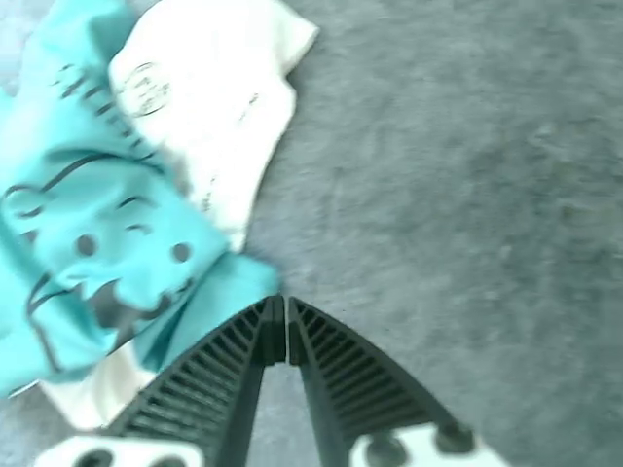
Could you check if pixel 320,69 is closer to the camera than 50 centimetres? yes
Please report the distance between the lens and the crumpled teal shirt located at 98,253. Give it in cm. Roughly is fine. about 19 centimetres
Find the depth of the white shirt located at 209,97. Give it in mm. about 227 millimetres
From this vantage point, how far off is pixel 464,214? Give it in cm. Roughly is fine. about 22 centimetres
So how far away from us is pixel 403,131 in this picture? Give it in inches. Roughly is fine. about 9 inches
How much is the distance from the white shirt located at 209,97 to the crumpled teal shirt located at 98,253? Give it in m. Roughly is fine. about 0.09 metres
